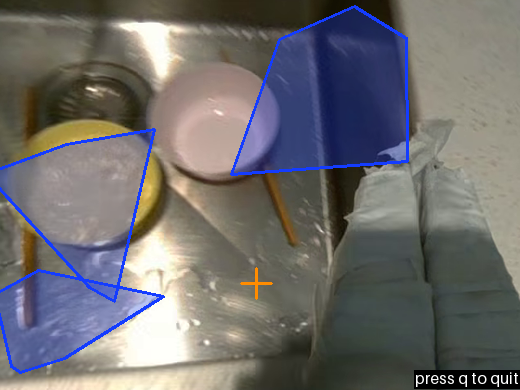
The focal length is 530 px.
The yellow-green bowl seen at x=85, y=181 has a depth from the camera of 50.2 centimetres.
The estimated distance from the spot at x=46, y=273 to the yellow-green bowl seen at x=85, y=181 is 8.8 centimetres.
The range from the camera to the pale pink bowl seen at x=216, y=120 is 55.8 centimetres.
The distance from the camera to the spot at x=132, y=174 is 50.3 centimetres.
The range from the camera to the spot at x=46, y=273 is 50.6 centimetres.
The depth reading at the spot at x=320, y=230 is 53.4 centimetres.
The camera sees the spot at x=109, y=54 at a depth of 59.7 centimetres.
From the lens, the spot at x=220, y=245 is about 52.4 centimetres away.
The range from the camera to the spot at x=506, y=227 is 31.9 centimetres.
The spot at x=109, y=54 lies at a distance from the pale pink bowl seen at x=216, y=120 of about 13.8 centimetres.
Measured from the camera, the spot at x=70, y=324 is 48.9 centimetres away.
